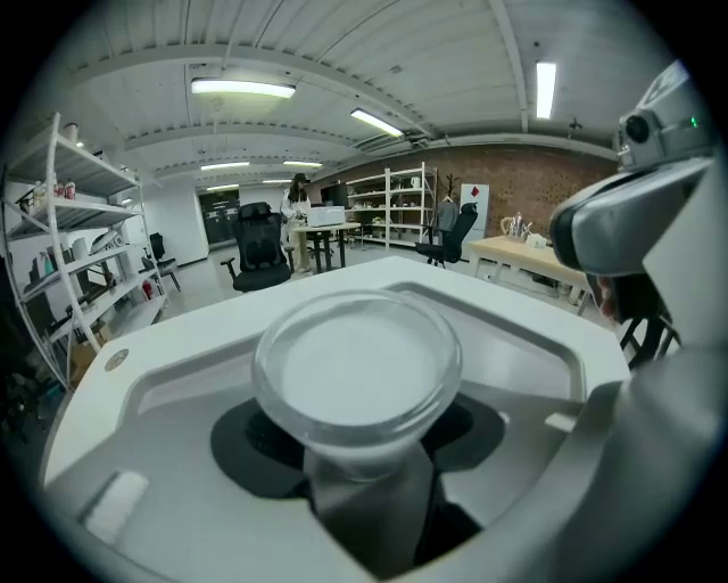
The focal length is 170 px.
From where the picture was taken, the spot at (464, 293) is about 21 centimetres away.
Measured from the camera, the closer of the spot at (464, 164) and the spot at (256, 297) is the spot at (256, 297).
Along the camera's viewing axis, the spot at (230, 289) is 168 centimetres out.
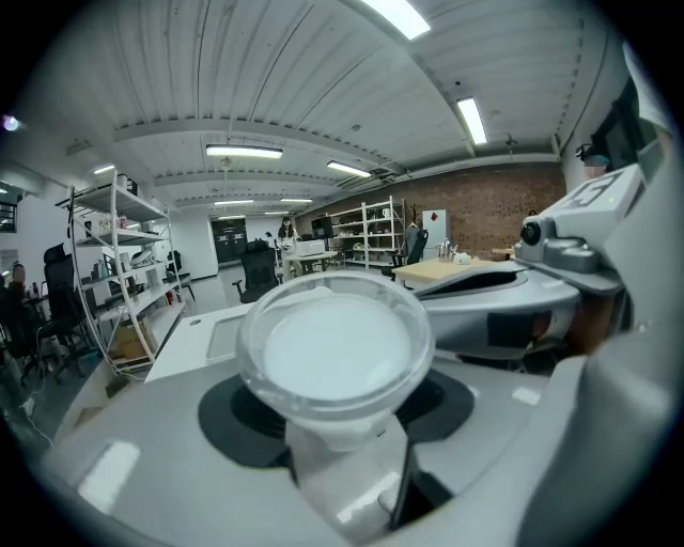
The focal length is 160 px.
From where the picture was taken, the spot at (470, 245) is about 227 centimetres away.
Measured from the camera, the closer of the spot at (336, 265) and the spot at (392, 225) is the spot at (392, 225).
Along the camera's viewing axis, the spot at (477, 263) is 91 centimetres out.
